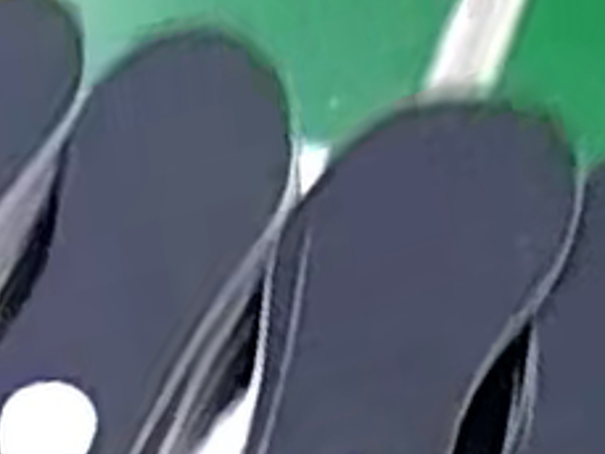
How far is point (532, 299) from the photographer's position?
0.576 metres

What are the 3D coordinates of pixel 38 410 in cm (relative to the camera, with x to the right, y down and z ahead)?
(-7.9, 5.5, 55.1)

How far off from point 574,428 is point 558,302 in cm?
4.4

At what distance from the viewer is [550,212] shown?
1.941ft

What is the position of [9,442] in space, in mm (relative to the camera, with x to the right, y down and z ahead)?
(-87, 64, 548)

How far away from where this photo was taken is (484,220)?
23.37 inches

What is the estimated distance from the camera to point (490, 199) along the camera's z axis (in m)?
0.598

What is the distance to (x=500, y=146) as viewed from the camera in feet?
2.000

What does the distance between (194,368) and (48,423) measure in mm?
49

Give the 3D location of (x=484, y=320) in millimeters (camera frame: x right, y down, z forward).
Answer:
(56, 29, 569)

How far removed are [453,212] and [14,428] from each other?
0.512ft

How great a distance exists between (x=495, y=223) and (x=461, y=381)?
0.060 metres

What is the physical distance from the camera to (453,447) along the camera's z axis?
545 mm

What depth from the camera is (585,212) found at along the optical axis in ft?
1.950

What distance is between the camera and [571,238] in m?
0.589

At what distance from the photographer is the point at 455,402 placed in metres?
0.552
